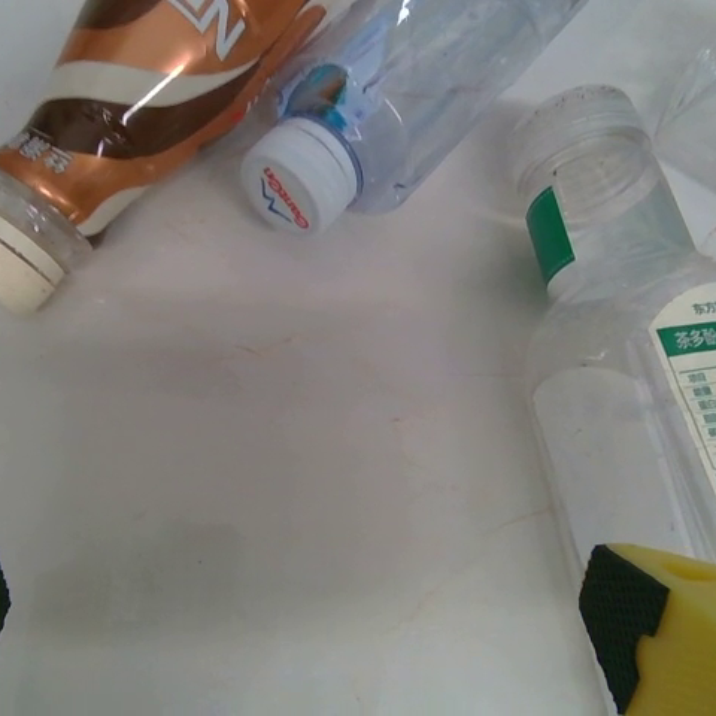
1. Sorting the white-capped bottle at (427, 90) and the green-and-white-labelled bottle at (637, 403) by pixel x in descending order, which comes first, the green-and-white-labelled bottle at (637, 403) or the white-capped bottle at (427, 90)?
The green-and-white-labelled bottle.
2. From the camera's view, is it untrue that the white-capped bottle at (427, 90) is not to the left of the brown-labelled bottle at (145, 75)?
No.
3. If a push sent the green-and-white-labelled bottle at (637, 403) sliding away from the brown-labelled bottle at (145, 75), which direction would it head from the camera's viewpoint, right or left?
Right.
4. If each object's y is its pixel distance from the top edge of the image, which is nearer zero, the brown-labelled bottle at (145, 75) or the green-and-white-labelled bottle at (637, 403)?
The brown-labelled bottle.
